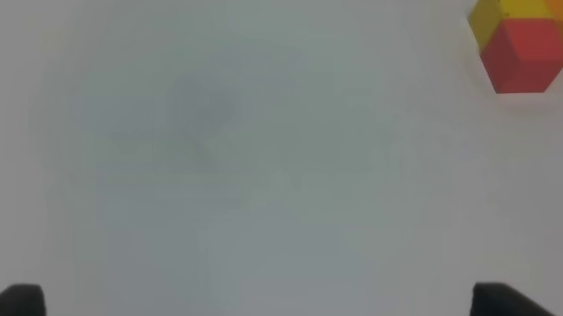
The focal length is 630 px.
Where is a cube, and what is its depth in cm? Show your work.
Position in the image: (524, 57)
Edge pixels: (525, 19), (525, 92)
Size in the image = 92 - 19 = 73 px
Physical size ~ 5.3 cm
Depth = focal length * physical size / size in the image = 630 * 5.3 / 73 = 45.7 cm
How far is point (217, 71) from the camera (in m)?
0.458
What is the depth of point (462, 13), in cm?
52.0
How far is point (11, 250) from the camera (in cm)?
36.6
